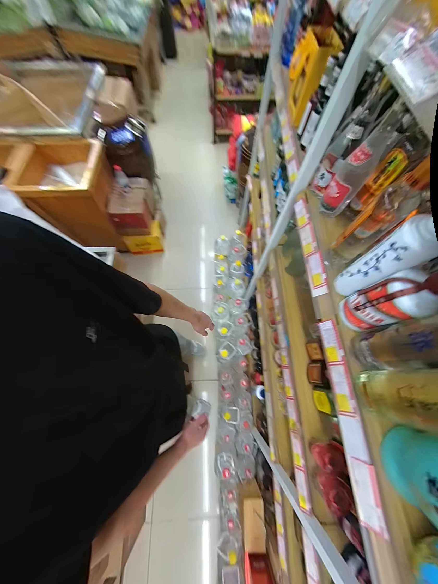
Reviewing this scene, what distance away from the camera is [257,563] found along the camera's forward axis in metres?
0.914

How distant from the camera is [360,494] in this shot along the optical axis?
0.321 meters

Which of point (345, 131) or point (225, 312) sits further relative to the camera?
point (225, 312)

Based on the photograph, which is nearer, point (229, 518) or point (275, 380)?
point (275, 380)

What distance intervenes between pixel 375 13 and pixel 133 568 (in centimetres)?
291.4

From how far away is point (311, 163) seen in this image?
0.529 metres

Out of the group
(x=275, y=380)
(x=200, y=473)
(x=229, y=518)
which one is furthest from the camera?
(x=200, y=473)

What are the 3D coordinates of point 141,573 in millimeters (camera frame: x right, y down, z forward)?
(-573, 2080, 1381)

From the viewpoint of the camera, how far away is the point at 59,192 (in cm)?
114.9

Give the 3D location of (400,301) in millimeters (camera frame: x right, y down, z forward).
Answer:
(277, 14, 286)

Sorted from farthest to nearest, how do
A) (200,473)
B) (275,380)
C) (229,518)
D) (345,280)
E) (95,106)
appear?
(200,473), (95,106), (229,518), (275,380), (345,280)

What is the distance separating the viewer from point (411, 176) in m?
0.282

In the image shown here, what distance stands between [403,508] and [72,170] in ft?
7.034

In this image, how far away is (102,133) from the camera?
4.660ft

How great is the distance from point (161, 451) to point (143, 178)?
6.069 ft

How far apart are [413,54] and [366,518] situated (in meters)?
0.693

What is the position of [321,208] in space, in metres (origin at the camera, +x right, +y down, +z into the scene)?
(0.290, -0.238, 0.531)

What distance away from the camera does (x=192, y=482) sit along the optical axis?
1.803m

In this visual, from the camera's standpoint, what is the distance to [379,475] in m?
0.339

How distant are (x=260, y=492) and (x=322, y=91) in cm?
175.8

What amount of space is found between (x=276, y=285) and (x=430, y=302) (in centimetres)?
52.9

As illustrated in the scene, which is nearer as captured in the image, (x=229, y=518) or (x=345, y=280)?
(x=345, y=280)

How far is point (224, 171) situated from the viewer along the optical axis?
7.072 feet
